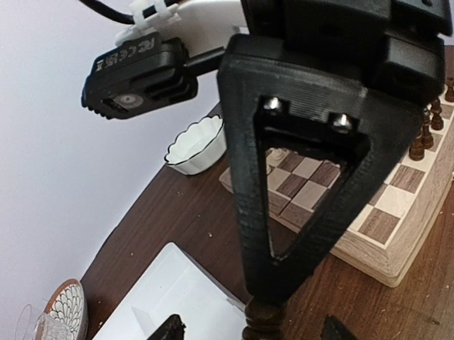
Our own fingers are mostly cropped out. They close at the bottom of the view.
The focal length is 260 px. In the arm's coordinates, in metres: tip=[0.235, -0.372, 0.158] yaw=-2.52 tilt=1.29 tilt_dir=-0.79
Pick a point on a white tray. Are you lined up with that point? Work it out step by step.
White tray: at (174, 286)
Spot straight below the gripper: (253, 329)
Gap right in the picture ~ -0.192 m
Gap up in the picture ~ 0.119 m
Picture right, in the arm's axes = (cos(yaw), sin(yaw)) = (cos(-2.52), sin(-2.52)) = (-0.813, -0.582)
Picture up, in the arm's axes = (-sin(yaw), cos(yaw)) = (0.582, -0.813)
Move = gap right * picture right + gap up * picture up = -0.192 * (-0.813, -0.582) + 0.119 * (0.582, -0.813) = (0.225, 0.015) m
Target = tip + move = (0.235, -0.372) + (0.225, 0.015) = (0.460, -0.357) m
Distance to move = sqrt(0.225**2 + 0.015**2) = 0.225 m
Lined up (within 0.02 m)? 0.225 >= 0.02, so no
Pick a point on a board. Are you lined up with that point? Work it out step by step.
Board: at (382, 241)
Spot straight below the gripper: (253, 329)
Gap right in the picture ~ 0.065 m
Gap up in the picture ~ 0.092 m
Picture right, in the arm's axes = (cos(yaw), sin(yaw)) = (cos(-2.52), sin(-2.52)) = (-0.813, -0.582)
Picture up, in the arm's axes = (-sin(yaw), cos(yaw)) = (0.582, -0.813)
Move = gap right * picture right + gap up * picture up = 0.065 * (-0.813, -0.582) + 0.092 * (0.582, -0.813) = (0.001, -0.113) m
Target = tip + move = (0.235, -0.372) + (0.001, -0.113) = (0.236, -0.485) m
Distance to move = sqrt(0.001**2 + (-0.113)**2) = 0.113 m
Lined up (within 0.02 m)? 0.113 >= 0.02, so no
